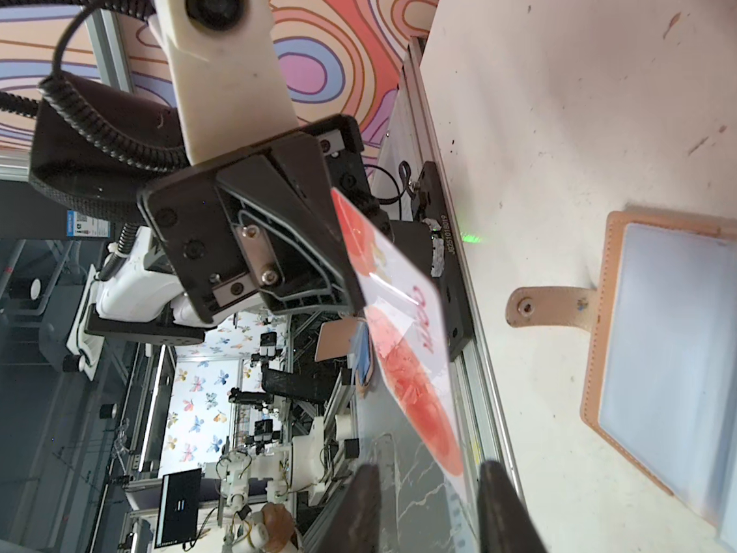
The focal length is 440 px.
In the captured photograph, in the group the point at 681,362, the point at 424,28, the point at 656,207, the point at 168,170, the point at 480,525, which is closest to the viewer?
the point at 480,525

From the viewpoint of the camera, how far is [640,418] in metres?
0.181

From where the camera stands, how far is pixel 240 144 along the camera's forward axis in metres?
0.205

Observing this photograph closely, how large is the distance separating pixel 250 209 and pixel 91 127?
0.249ft

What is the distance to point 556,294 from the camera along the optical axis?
22.6 cm

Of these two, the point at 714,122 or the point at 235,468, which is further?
the point at 235,468

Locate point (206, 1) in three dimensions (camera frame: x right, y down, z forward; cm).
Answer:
(-5.4, -8.8, 15.1)

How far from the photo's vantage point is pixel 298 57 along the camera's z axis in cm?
59.8

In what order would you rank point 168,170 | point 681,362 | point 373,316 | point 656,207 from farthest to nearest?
1. point 168,170
2. point 656,207
3. point 681,362
4. point 373,316

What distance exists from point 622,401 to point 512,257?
0.135 metres

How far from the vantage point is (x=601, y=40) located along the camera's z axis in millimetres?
215

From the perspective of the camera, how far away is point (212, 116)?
0.190m

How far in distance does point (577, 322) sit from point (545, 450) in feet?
0.283

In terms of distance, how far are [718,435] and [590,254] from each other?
0.103 m

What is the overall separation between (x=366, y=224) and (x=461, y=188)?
0.307 meters

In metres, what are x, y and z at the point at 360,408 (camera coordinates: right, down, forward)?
(-0.008, 0.211, 0.792)

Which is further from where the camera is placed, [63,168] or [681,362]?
[63,168]

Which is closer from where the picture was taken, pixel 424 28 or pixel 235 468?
pixel 424 28

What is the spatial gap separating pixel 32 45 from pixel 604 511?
74.2 cm

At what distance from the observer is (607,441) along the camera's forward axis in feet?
0.667

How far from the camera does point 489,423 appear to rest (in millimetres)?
338

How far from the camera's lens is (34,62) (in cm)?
59.6

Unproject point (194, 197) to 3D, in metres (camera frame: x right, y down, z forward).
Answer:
(-0.069, -0.031, 0.187)
